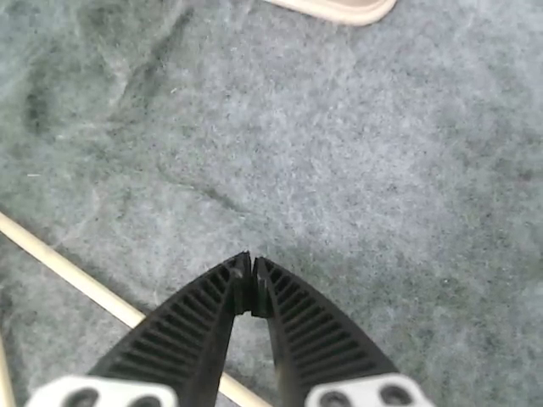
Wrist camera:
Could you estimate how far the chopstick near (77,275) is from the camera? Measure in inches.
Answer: 5.5 inches
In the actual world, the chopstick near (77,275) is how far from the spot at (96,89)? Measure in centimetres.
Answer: 7.4 centimetres
